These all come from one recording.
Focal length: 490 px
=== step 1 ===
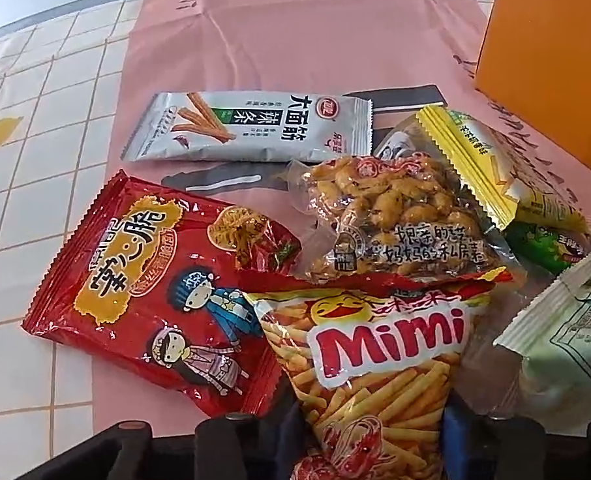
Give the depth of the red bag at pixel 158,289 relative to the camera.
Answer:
About 18.9 centimetres
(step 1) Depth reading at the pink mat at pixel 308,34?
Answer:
About 34.8 centimetres
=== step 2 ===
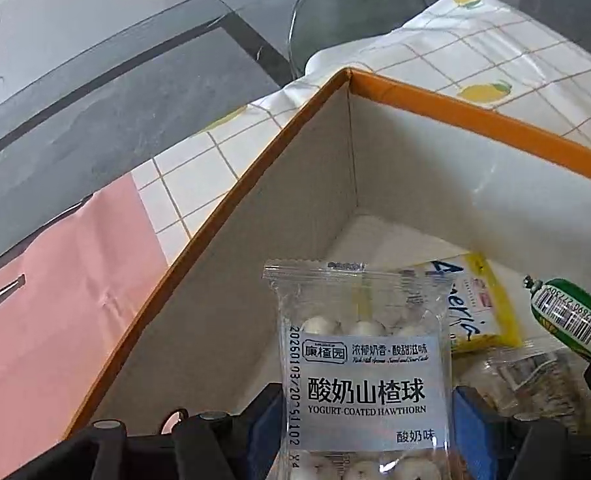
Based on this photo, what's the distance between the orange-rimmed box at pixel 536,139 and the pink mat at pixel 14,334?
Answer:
About 35.2 centimetres
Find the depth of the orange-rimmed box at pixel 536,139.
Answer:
About 19.6 centimetres
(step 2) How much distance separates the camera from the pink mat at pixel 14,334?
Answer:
About 31.0 centimetres
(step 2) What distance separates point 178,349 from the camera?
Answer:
About 19.5 centimetres
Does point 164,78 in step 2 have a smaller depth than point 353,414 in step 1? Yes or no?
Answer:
No
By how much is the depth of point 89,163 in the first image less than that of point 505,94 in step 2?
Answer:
9.0 centimetres
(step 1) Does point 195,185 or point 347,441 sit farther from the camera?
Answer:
Point 195,185
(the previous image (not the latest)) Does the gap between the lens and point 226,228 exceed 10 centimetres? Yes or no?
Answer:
Yes
